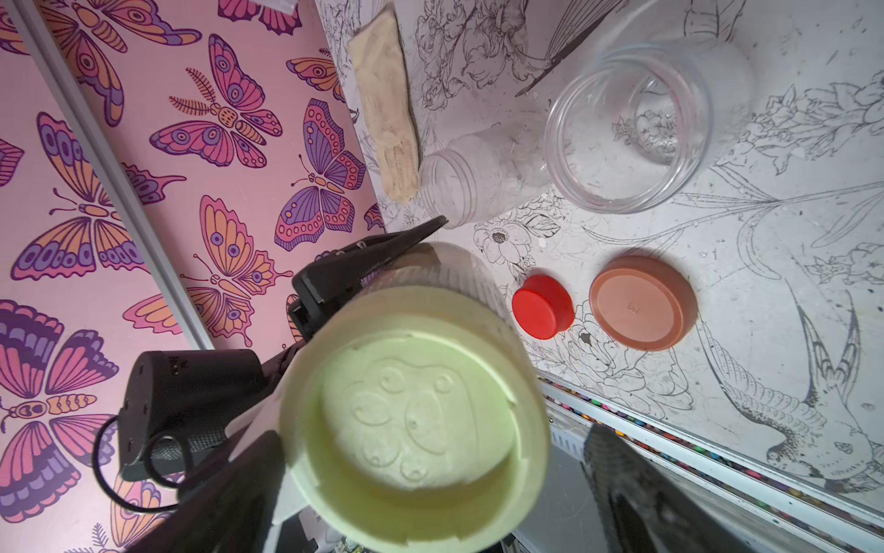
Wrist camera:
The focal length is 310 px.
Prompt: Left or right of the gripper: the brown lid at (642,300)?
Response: right

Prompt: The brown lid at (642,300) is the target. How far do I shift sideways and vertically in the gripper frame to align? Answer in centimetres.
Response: right by 18.3 cm, then down by 5.7 cm

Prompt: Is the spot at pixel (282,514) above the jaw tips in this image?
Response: no

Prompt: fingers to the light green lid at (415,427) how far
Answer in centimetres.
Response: 1.3 cm

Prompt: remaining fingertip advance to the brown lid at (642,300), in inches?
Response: 6.8 in

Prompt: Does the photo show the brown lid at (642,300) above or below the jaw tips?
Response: above

